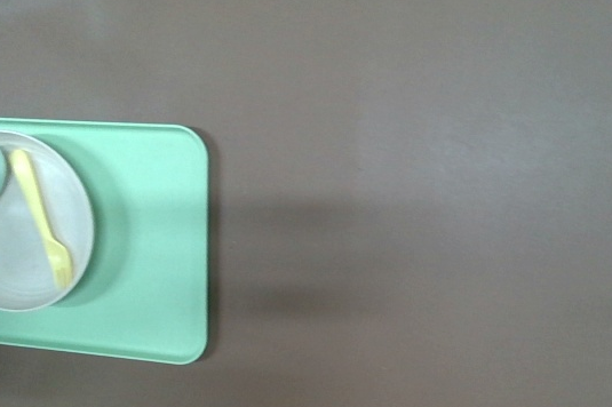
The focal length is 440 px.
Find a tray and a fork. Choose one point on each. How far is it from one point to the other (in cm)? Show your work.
Tray: pixel (137, 305), depth: about 51.0 cm
Fork: pixel (23, 168), depth: about 48.4 cm
Difference in the image plane: about 19.3 cm
Depth difference = 51.0 - 48.4 = 2.6 cm
Total distance = sqrt(difference in the image plane^2 + depth difference^2) = sqrt(19.3^2 + 2.6^2) = 19.5 cm
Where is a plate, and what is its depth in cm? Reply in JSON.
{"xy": [13, 279], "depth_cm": 52.5}
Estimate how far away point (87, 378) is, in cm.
54.0
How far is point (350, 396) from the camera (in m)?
0.497
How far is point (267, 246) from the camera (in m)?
0.480
